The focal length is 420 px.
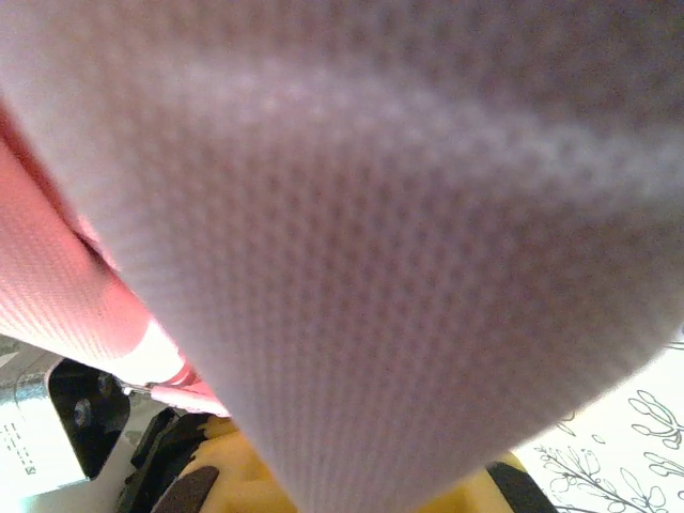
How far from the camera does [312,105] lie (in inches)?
2.52

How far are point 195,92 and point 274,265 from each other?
31 mm

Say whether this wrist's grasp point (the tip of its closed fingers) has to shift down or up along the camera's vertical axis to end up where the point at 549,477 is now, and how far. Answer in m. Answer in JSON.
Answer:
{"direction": "down", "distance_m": 0.033}

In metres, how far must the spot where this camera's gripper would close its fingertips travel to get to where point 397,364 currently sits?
0.026

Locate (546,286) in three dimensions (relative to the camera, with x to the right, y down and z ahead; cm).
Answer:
(3.3, 0.5, 6.7)

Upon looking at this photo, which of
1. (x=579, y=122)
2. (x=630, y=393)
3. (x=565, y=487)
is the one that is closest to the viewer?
(x=579, y=122)

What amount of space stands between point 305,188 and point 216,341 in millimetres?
37

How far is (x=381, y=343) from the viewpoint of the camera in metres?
0.074

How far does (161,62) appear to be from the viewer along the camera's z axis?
0.212 feet

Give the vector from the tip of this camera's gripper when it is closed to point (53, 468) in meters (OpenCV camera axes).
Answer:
(-0.096, 0.034, 0.041)

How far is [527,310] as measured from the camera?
0.227ft

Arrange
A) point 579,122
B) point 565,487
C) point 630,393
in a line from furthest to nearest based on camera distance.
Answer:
1. point 565,487
2. point 630,393
3. point 579,122

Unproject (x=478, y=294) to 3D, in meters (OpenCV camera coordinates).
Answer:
(0.022, 0.006, 0.069)

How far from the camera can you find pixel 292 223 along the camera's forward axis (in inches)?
2.73

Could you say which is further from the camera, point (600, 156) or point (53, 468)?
point (53, 468)

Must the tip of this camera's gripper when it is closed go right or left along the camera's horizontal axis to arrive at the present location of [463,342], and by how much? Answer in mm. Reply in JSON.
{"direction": "right", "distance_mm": 19}

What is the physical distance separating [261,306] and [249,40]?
4.4 centimetres

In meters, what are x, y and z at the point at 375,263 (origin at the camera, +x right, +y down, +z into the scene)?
(0.005, 0.001, 0.069)

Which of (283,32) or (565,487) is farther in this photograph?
(565,487)

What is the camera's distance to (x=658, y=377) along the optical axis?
94 millimetres

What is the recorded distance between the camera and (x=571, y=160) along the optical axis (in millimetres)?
61

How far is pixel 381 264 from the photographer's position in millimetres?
69

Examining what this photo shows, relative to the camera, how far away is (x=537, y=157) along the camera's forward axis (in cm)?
6.2

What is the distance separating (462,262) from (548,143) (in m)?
0.022

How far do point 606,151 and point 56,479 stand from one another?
17.6 centimetres

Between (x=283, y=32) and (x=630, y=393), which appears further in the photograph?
(x=630, y=393)
